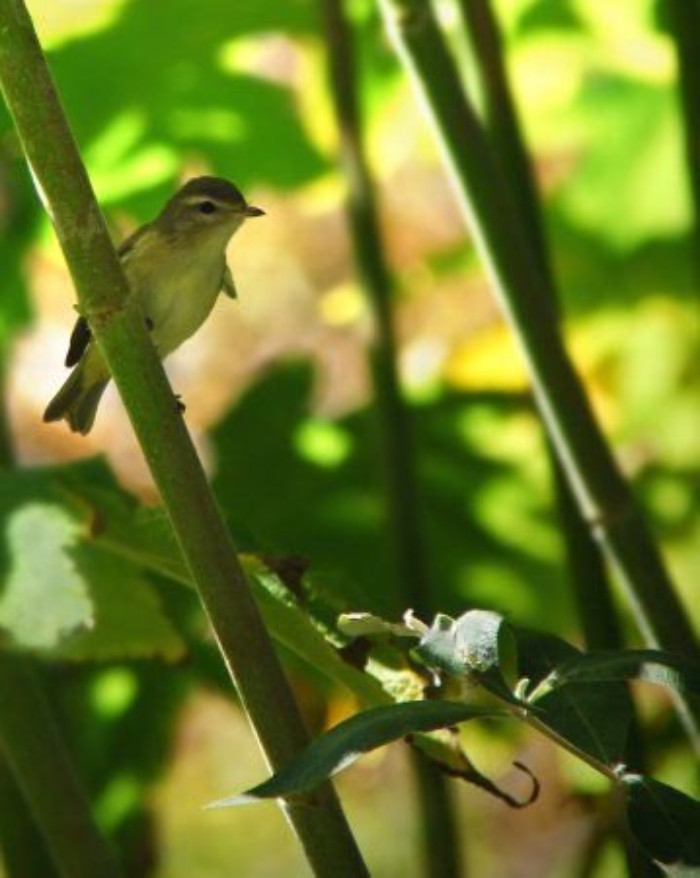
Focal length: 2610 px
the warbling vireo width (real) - 4.4cm
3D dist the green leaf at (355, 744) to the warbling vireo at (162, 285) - 28.0cm
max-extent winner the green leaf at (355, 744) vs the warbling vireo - The warbling vireo
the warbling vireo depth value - 104.8cm
